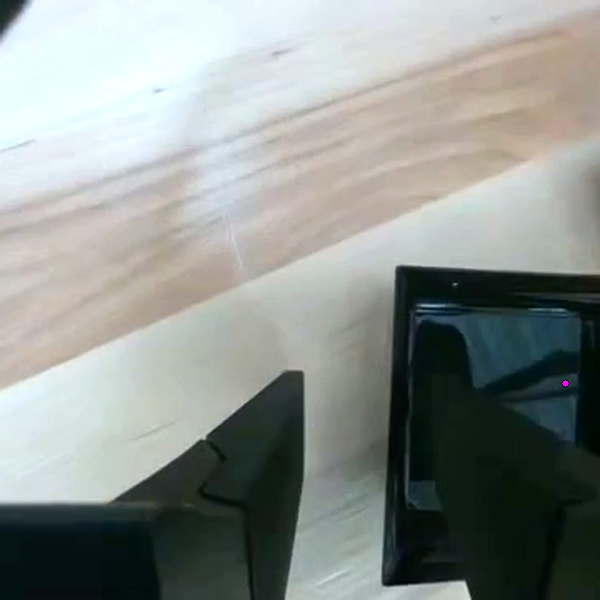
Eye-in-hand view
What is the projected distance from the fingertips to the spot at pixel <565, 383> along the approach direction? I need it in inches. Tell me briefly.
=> Looks like 0.3 in.
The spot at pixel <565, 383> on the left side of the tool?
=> no
